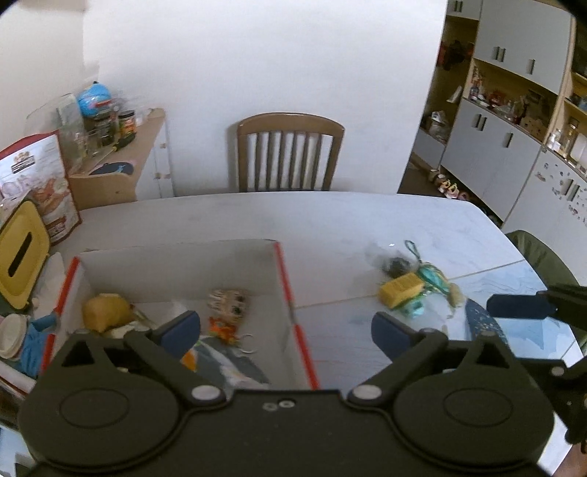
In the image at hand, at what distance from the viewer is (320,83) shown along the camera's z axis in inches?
36.11

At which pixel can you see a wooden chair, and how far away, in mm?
(290, 154), 1080 mm

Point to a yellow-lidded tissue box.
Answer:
(22,253)

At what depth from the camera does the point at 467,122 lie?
1.797m

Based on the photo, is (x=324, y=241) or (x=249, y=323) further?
(x=324, y=241)

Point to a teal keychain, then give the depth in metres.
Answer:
[435, 277], 0.400 metres

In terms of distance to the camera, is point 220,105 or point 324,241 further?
point 220,105

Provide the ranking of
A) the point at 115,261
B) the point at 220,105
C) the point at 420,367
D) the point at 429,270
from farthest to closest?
the point at 220,105
the point at 429,270
the point at 115,261
the point at 420,367

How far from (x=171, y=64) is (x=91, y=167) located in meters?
0.472

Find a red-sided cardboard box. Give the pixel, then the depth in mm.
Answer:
(287, 295), 275 mm

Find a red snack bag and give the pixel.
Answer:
[35, 184]

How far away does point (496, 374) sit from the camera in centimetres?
5.5

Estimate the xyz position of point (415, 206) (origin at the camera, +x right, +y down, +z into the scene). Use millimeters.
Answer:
(307, -102, 617)

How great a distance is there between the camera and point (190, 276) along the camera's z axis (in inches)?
13.41

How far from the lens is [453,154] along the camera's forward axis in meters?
2.058

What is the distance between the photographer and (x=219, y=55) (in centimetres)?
75.6

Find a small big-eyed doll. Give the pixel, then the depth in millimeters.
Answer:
[229, 301], 340 millimeters

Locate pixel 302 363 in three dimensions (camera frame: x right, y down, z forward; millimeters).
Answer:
(10, 100, 222)

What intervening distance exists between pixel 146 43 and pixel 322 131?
29.89 inches

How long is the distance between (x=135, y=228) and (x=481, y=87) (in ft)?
8.612

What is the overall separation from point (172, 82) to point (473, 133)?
7.311 feet

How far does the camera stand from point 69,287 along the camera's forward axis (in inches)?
9.67

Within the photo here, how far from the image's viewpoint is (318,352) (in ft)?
1.117
